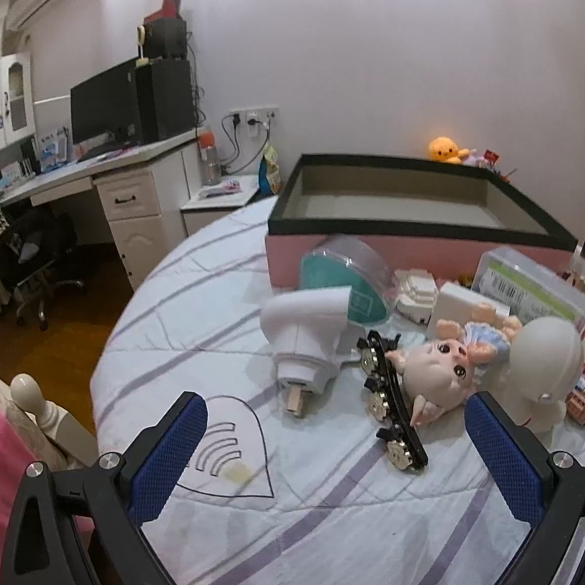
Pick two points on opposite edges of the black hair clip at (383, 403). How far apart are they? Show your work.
Physical size ≈ 2.0 cm
Edges: (368, 407), (405, 398)
Size in the image = sqrt((405 - 368)^2 + (407 - 398)^2) = 38 px
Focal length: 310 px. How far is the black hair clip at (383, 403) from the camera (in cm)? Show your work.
Distance = focal length * physical size / size in the image = 310 * 2.0 / 38 = 16.3 cm
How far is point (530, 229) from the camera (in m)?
0.300
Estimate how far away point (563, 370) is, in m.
0.114
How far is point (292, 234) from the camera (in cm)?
22.8
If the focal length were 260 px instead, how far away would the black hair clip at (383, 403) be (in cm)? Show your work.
Distance = focal length * physical size / size in the image = 260 * 2.0 / 38 = 13.7 cm
